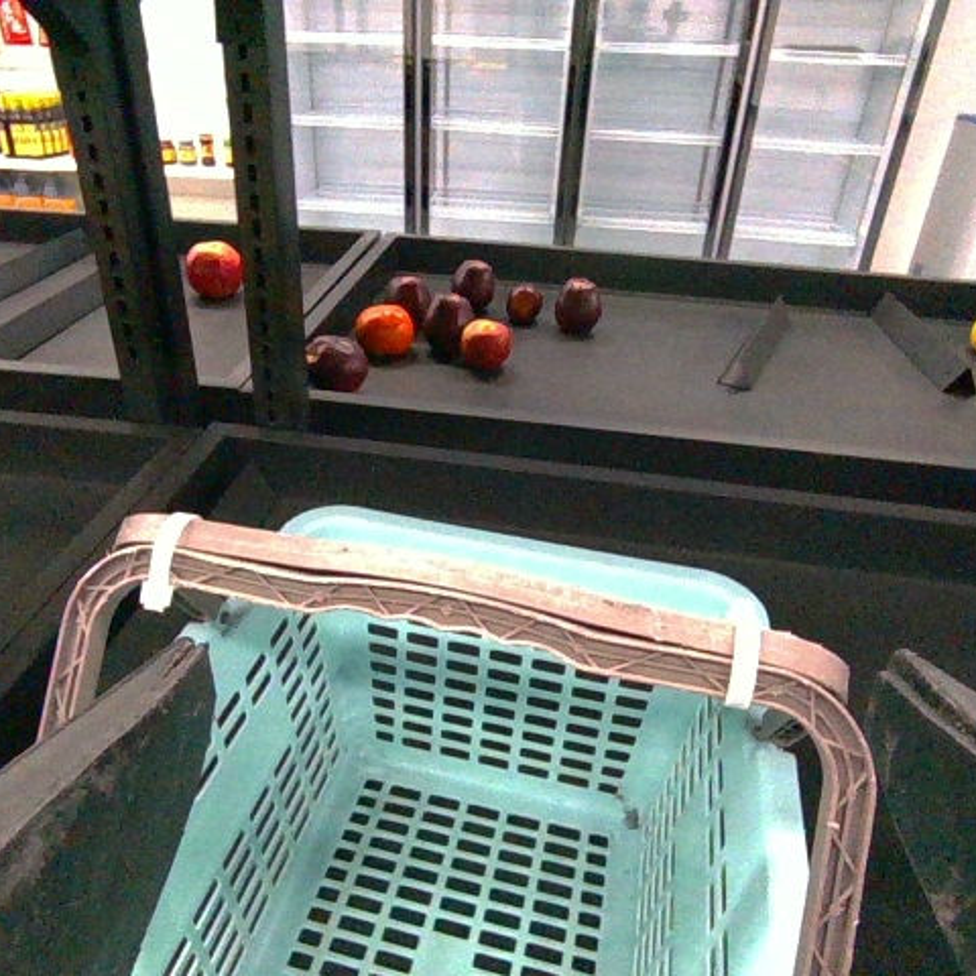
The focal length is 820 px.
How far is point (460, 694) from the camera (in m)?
0.533
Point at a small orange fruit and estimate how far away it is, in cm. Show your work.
Position in the image: (387, 332)
Edge pixels: (354, 331), (413, 331)
Size in pixels = 413 - 354 = 59 px
Physical size: about 8.9 cm
Distance from the camera = focal length * physical size / size in pixels = 820 * 8.9 / 59 = 123.7 cm
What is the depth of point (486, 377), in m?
1.193
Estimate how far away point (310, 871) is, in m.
0.497
